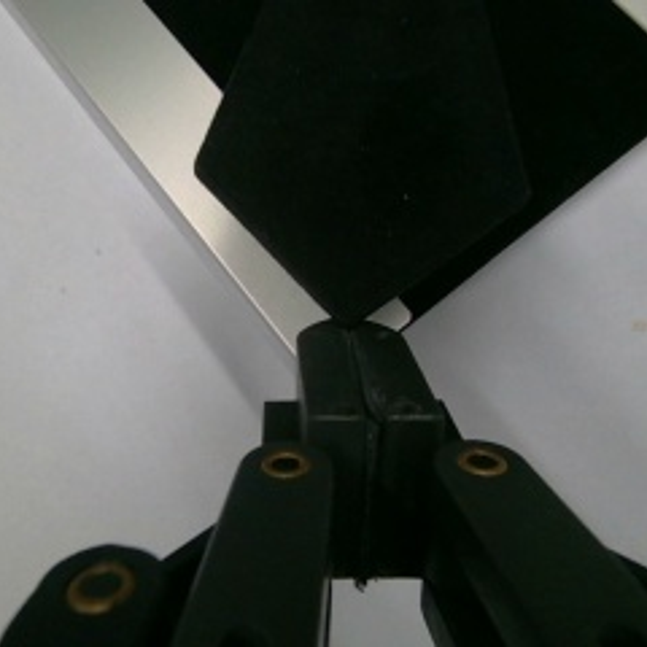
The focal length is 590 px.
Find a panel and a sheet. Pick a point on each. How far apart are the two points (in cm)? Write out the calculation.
Panel: at (144, 114), depth ≈ 16.1 cm
Sheet: at (373, 149), depth ≈ 8.8 cm
Difference in the image plane ≈ 6.2 cm
Depth difference = 16.1 - 8.8 = 7.3 cm
Straight-line distance = sqrt(difference in the image plane^2 + depth difference^2) = sqrt(6.2^2 + 7.3^2) = 9.6 cm
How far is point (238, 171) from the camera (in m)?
0.096
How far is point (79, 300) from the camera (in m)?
0.153
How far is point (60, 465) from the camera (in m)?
0.145
